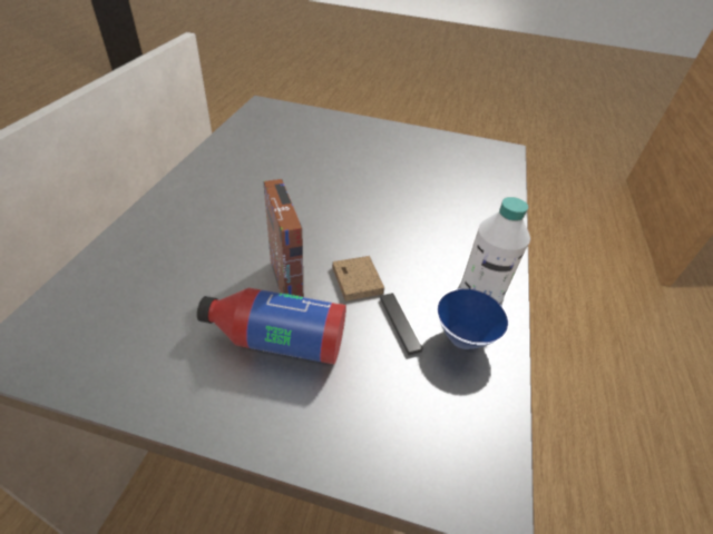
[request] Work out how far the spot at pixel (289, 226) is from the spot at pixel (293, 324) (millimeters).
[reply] 103 mm
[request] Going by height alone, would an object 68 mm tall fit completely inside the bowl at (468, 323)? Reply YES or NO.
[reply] NO
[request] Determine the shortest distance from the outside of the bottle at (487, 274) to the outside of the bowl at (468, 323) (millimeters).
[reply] 25 mm
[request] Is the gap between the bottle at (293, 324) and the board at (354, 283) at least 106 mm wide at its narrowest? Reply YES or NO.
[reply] NO
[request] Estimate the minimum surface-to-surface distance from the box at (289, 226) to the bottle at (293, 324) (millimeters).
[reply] 7 mm
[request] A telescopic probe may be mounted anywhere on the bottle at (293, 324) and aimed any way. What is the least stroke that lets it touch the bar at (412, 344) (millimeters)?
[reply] 62 mm
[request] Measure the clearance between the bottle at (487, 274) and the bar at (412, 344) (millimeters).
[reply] 96 mm
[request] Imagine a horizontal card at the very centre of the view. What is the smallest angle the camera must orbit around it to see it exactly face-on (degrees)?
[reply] 46°
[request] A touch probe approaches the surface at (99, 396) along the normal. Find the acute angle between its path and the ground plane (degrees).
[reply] 90°
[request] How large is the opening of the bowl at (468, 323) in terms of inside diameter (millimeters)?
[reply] 82 mm
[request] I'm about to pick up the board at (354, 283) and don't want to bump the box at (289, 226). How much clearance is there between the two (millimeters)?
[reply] 55 mm
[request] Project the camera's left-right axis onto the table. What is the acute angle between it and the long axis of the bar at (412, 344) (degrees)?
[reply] 71°
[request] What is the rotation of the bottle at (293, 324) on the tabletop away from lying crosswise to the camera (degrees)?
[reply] 10°
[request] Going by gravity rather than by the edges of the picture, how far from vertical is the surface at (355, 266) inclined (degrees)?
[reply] 90°
